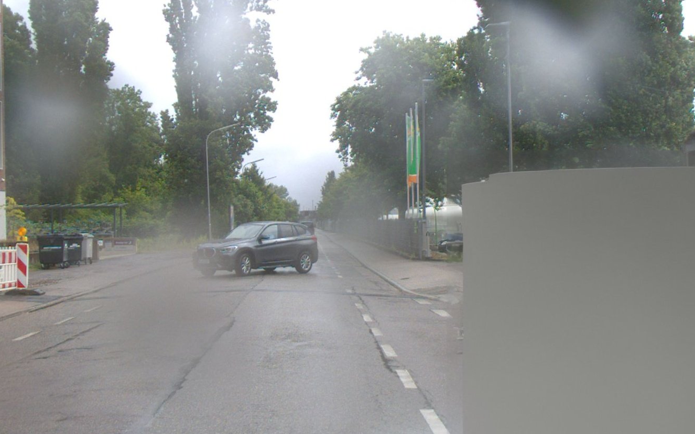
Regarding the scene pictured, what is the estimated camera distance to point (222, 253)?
25.2m

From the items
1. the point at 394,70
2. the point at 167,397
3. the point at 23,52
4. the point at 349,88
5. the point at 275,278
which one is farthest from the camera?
the point at 23,52

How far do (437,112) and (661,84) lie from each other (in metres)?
25.5

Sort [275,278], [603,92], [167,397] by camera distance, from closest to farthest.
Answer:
[167,397]
[275,278]
[603,92]

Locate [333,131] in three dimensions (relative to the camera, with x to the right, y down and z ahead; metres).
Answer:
(-0.84, -4.69, 48.72)

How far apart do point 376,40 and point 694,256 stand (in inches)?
1211

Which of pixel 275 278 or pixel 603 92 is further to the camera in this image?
pixel 603 92

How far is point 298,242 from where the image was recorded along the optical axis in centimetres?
2717

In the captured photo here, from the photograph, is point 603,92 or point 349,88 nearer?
point 603,92

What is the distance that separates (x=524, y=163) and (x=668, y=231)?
500 inches

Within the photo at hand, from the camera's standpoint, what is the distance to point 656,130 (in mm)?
22399

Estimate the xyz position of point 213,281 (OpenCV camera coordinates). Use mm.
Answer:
(-3275, 1501, 20559)

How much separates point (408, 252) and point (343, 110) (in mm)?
14585

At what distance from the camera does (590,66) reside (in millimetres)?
22572

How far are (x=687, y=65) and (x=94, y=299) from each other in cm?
1632

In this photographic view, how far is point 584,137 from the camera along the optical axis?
22912 millimetres

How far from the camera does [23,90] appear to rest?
76.4 m

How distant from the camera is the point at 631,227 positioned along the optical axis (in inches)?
885

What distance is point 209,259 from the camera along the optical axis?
84.1 feet

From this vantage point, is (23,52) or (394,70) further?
(23,52)

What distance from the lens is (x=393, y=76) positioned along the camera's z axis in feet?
152

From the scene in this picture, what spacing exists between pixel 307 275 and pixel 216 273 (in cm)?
284

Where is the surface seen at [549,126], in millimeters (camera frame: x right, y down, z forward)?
(5471, -2338, 23028)
